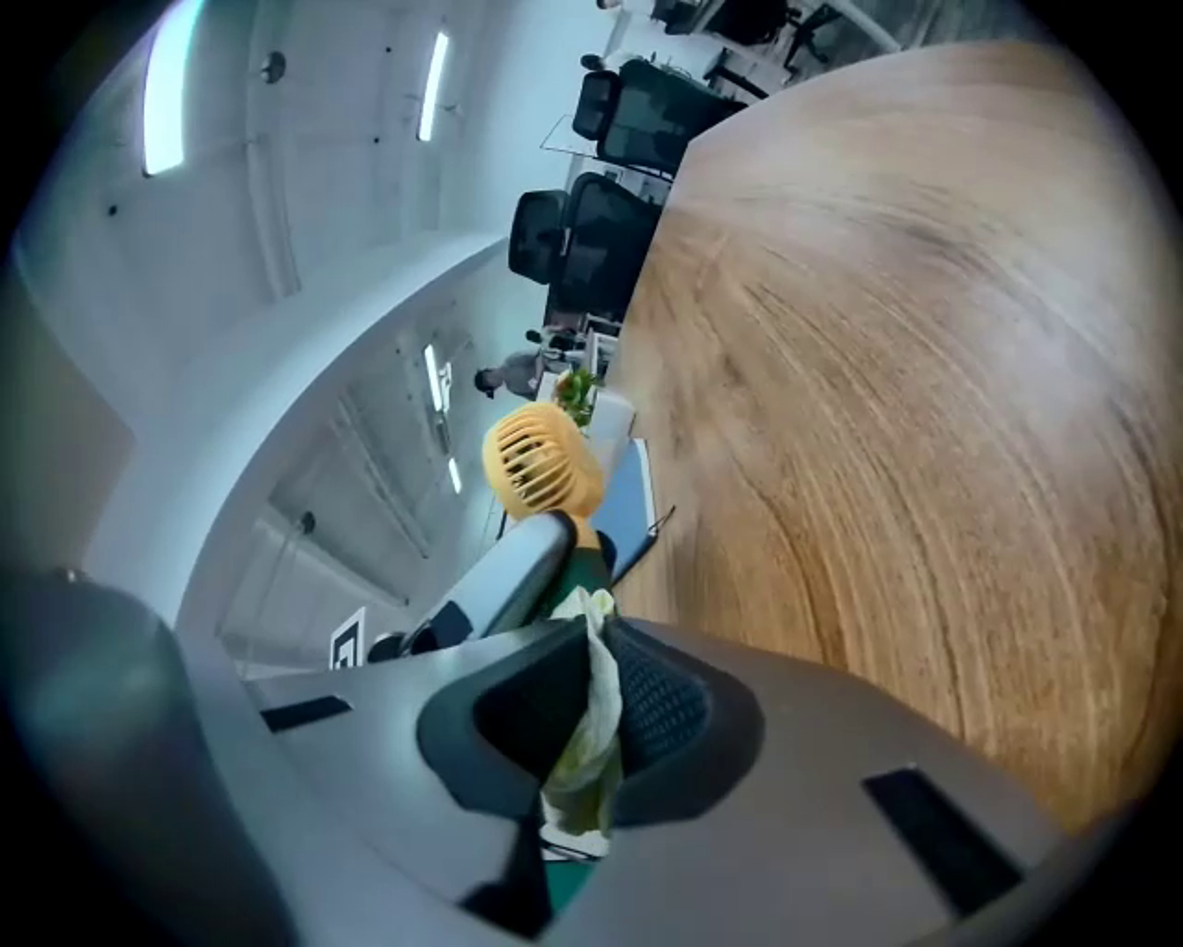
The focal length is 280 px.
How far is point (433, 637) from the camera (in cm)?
10.3
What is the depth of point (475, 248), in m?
2.65
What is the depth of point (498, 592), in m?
0.11
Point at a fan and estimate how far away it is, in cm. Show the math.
Location: (540, 463)
Edge pixels: (502, 504), (590, 450)
Apparent span = √((590 - 502)² + (504 - 450)²) = 103 px
Physical span ≈ 5.7 cm
Depth = focal length · physical span / apparent span = 280 · 5.7 / 103 = 15.5 cm
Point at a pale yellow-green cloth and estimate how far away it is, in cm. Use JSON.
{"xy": [596, 727], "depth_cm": 8.6}
